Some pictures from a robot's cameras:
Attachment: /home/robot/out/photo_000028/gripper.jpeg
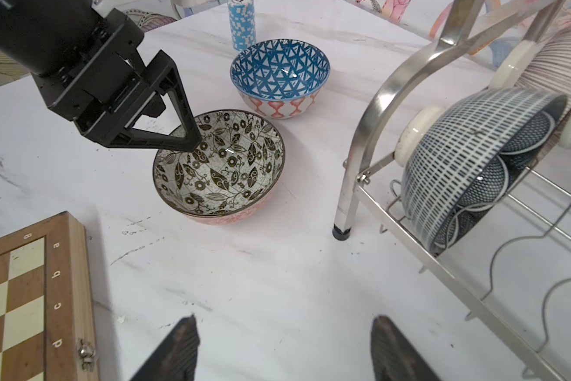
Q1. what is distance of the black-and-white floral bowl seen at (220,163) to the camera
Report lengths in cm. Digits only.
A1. 31.2

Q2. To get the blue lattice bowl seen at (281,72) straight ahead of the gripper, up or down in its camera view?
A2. up

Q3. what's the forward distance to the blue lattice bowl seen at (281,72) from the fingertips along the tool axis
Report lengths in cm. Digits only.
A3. 34.6

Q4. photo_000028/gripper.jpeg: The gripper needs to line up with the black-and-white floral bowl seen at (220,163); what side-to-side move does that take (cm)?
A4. 6.1 to the left

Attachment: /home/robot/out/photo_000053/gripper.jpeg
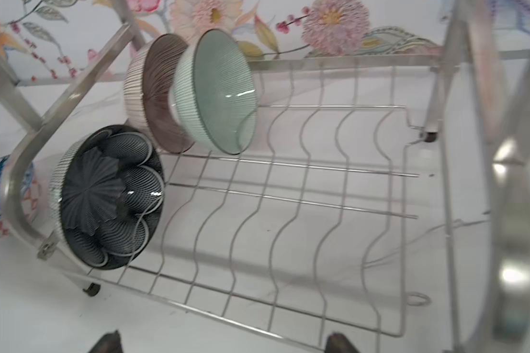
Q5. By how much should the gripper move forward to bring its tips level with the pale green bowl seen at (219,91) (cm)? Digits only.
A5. 28.6

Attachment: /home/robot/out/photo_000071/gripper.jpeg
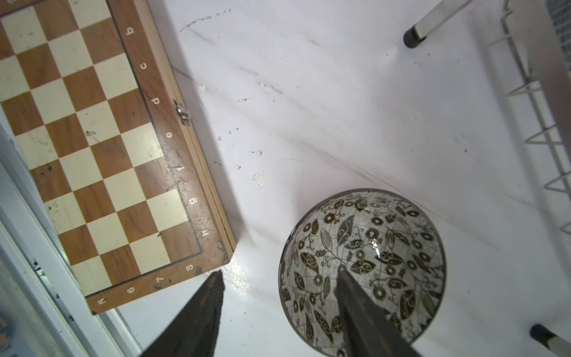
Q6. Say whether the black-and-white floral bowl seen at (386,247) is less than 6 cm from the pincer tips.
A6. No

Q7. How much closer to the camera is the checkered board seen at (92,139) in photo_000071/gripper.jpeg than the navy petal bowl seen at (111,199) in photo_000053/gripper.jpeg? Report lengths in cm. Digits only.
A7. 16.2

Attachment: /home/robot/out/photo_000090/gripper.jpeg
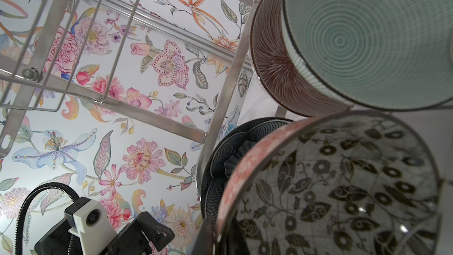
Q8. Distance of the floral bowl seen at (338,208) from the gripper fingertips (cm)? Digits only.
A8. 8.7

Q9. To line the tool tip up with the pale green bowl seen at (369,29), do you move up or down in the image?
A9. up

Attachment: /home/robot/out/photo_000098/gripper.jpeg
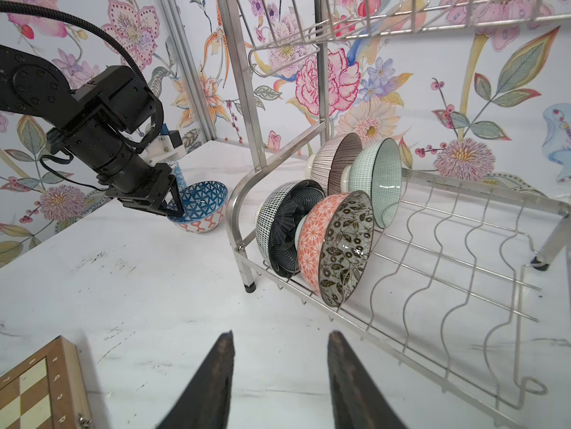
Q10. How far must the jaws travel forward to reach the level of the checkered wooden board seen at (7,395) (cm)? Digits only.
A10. 9.2

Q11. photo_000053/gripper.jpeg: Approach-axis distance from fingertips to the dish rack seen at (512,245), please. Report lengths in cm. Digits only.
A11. 3.7

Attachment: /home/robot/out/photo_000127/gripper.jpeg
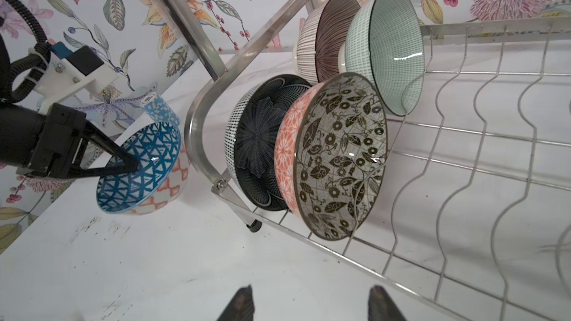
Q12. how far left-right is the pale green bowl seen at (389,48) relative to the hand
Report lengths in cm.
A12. 9.5 to the right

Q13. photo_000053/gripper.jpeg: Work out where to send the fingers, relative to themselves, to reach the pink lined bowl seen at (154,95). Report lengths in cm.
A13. 5.7 to the left / 0.7 up / 24.4 forward

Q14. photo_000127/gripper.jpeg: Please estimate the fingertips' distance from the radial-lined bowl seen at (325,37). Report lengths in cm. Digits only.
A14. 22.5

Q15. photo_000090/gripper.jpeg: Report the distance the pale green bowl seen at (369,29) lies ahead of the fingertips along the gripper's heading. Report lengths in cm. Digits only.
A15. 8.7

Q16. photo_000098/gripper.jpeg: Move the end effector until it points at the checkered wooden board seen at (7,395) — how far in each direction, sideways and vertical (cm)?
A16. 29.6 to the left / 20.8 down

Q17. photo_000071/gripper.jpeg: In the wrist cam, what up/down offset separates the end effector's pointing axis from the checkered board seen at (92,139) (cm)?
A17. 3.8 up

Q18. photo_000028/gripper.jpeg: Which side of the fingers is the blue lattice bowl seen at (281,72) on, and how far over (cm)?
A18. 0.5 to the right

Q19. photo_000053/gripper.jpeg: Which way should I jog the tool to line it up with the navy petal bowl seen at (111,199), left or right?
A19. left

